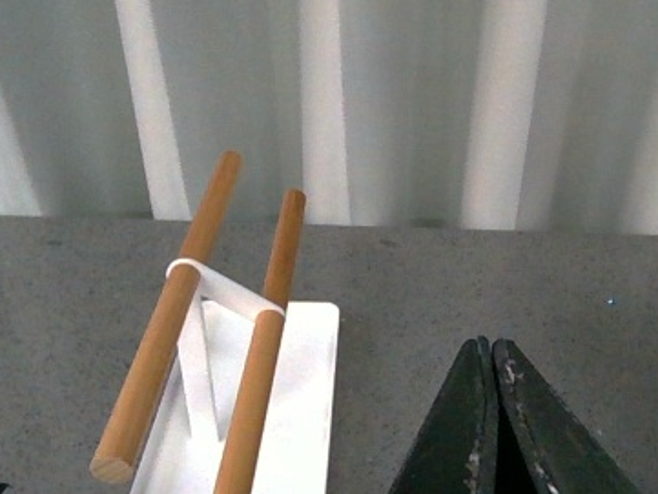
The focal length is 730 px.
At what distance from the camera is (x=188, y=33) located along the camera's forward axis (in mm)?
577

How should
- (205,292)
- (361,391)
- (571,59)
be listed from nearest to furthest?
(205,292)
(361,391)
(571,59)

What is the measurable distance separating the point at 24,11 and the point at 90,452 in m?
0.357

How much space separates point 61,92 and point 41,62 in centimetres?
3.1

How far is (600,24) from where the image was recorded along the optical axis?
1.824 feet

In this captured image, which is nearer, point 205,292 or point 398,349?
point 205,292

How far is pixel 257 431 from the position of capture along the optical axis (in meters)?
0.317

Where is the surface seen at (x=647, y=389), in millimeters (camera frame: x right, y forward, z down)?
(219, 482, 98)

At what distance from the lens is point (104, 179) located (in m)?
0.712

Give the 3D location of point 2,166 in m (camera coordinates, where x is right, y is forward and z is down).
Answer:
(-0.281, 0.660, -0.070)

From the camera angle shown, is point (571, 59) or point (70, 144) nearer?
point (571, 59)

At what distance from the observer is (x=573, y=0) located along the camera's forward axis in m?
0.537

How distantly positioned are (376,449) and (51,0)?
1.434 feet

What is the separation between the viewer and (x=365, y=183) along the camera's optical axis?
64.2cm

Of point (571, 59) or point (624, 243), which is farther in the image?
point (624, 243)

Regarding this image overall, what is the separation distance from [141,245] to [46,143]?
0.125 metres

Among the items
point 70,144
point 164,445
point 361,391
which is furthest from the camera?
point 70,144

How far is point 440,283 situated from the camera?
591mm

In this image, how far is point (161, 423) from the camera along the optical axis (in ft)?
1.526

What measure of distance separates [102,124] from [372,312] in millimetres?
307

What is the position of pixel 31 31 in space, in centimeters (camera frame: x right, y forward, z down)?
(-24.0, 61.1, -17.5)

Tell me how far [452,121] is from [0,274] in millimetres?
392

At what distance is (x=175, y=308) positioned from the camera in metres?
0.352
